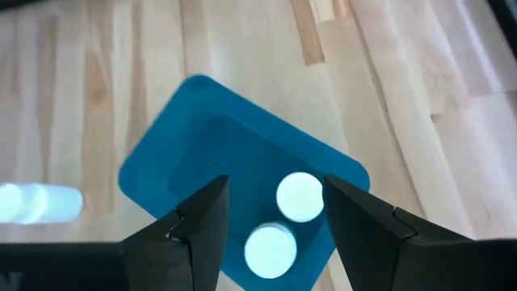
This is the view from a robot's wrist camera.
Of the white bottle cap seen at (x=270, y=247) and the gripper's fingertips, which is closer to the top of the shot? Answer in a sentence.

The gripper's fingertips are nearer the top of the shot than the white bottle cap seen at (x=270, y=247).

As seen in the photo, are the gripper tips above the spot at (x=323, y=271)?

Yes.

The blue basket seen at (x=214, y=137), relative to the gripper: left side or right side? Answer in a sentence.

With respect to the fingers, the blue basket seen at (x=214, y=137) is located on the left.

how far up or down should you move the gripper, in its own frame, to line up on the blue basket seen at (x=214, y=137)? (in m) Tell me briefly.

Move the gripper 0.041 meters down.

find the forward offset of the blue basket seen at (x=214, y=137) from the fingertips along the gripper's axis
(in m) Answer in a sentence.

Along the tool axis, the blue basket seen at (x=214, y=137) sits beyond the tool tip by 0.185 meters.

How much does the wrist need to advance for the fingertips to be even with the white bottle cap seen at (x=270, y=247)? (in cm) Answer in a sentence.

To be level with the white bottle cap seen at (x=270, y=247), the gripper must still advance 5.7 centimeters.

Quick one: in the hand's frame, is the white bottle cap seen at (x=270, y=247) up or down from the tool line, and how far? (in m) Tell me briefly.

Shift 0.082 meters down.

